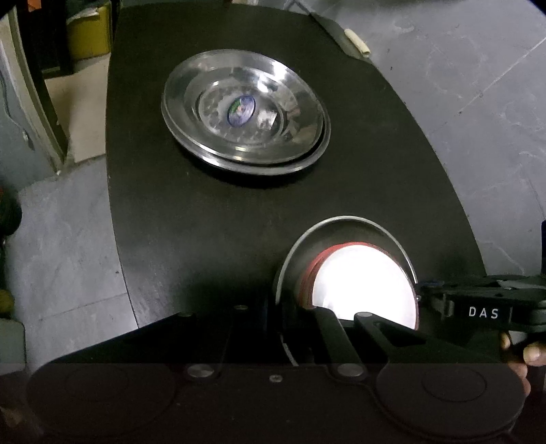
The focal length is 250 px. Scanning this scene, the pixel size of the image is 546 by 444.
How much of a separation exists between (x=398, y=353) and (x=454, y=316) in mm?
99

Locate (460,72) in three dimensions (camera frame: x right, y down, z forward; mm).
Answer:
(308, -269, 275)

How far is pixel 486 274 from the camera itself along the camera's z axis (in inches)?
13.31

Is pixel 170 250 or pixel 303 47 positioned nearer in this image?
pixel 170 250

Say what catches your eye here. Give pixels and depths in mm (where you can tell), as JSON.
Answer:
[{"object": "yellow box", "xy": [89, 34]}, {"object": "steel plate", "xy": [345, 232], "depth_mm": 174}, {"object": "black table", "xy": [205, 212], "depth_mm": 203}, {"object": "grey stone floor", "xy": [61, 232], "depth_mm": 747}]

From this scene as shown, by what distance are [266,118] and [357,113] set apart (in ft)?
0.51

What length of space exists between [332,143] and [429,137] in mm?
247

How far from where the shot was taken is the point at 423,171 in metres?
0.34

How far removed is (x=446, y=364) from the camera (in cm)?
5.2

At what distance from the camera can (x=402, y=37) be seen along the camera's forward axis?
336 mm

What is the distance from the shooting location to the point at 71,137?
850mm

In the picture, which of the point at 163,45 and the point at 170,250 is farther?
the point at 163,45

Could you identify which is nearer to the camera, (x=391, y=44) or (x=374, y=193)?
(x=374, y=193)

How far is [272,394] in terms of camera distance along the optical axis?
0.161 feet

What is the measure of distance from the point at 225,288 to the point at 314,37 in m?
0.47

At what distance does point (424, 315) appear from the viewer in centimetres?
24.7

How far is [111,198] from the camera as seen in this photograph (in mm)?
177

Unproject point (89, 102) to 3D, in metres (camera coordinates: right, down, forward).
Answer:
(-0.960, -0.674, 0.924)
